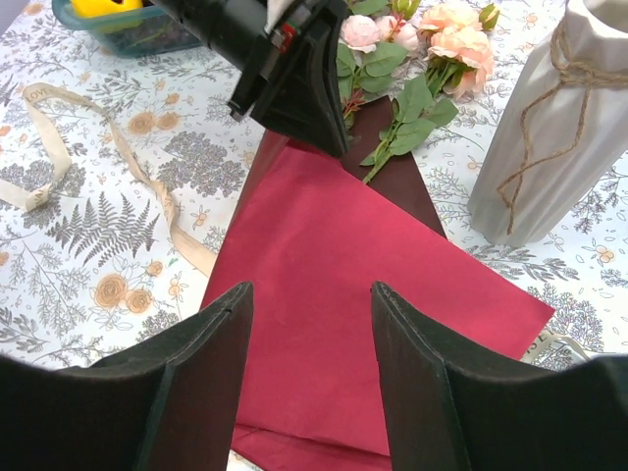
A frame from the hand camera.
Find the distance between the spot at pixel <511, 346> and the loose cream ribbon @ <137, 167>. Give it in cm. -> About 46.9 cm
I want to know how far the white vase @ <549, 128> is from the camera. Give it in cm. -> About 22.8 cm
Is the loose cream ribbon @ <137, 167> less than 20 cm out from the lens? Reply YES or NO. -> NO
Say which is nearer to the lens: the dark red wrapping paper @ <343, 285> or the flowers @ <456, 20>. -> The dark red wrapping paper
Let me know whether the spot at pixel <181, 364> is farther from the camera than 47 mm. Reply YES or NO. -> YES
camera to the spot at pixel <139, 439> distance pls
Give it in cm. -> About 6.0 cm
